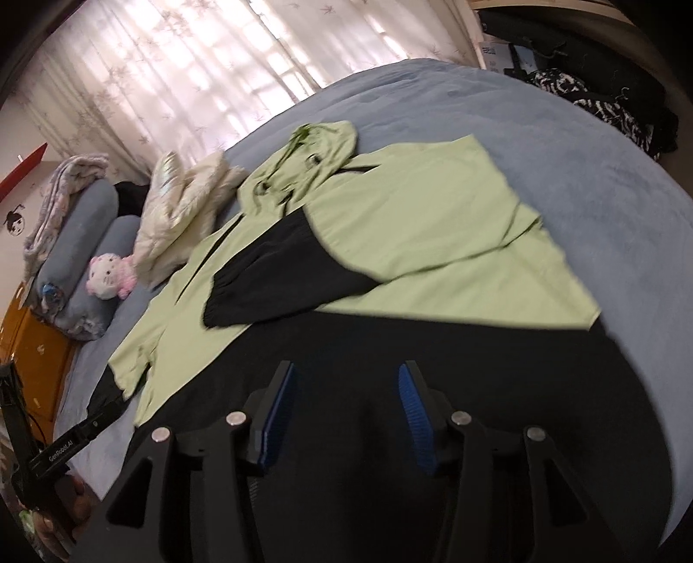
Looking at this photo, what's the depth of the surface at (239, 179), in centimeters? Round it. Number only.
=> 55
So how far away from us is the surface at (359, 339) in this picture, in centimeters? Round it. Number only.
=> 20
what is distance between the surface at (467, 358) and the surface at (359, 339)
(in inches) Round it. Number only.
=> 3
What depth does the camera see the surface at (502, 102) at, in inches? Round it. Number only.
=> 13
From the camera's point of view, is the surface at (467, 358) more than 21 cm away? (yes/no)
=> No
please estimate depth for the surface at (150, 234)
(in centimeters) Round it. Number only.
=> 43
